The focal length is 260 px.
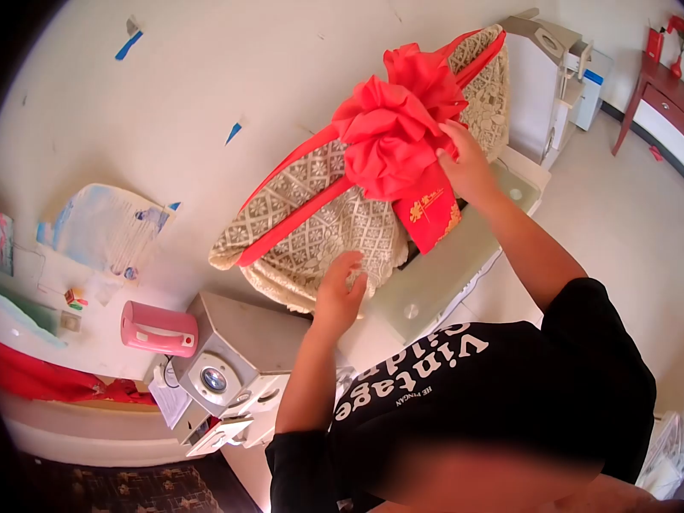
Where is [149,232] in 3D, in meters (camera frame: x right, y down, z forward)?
(-0.528, -0.067, 0.571)

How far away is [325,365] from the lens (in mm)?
371

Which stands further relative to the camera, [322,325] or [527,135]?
[527,135]

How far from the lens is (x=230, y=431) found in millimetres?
721

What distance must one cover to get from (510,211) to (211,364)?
31.09 inches

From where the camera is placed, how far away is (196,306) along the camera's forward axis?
0.70m

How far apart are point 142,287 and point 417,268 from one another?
37.40 inches

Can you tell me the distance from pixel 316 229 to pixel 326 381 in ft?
1.22

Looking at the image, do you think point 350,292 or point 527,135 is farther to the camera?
point 527,135

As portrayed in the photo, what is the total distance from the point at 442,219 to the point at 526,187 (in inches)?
16.99

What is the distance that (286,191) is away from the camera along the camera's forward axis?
0.50m

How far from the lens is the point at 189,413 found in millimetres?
724

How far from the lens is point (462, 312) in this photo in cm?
122.2

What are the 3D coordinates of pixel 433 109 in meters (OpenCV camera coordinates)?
(0.167, -0.283, 0.423)

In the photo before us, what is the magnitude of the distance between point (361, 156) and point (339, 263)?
0.621 feet

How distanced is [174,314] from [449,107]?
0.86 m

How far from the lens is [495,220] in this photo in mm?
321

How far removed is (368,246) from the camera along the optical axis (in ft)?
2.59

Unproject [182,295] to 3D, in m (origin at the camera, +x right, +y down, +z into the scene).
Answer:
(-0.537, 0.126, 0.755)

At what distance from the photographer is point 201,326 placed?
26.49 inches
